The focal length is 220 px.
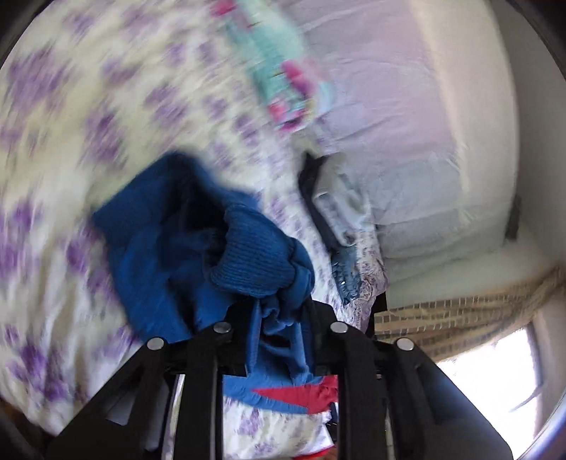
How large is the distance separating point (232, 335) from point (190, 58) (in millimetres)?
323

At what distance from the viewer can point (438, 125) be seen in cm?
67.4

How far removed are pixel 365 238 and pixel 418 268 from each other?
0.52 m

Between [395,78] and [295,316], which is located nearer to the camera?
[295,316]

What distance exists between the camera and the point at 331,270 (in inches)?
27.15

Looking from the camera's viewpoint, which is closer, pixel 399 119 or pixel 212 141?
pixel 212 141

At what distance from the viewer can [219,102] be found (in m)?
0.26

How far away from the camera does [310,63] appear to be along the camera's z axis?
51.9 cm

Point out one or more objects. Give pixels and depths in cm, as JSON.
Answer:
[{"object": "waist", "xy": [247, 255], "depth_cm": 9.4}]

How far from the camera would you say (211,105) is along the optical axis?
0.805ft

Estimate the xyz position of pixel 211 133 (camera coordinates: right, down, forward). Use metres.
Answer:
(-0.087, -0.119, 0.239)

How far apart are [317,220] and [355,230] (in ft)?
0.41

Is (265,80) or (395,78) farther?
(395,78)

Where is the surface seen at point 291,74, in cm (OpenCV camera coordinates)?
(1.9, -33.8, 38.4)

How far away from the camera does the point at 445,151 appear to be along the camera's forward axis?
73.1 centimetres

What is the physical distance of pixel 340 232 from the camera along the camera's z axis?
60.7cm

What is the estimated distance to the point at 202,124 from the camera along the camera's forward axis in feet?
0.74

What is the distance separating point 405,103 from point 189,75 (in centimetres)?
82.2
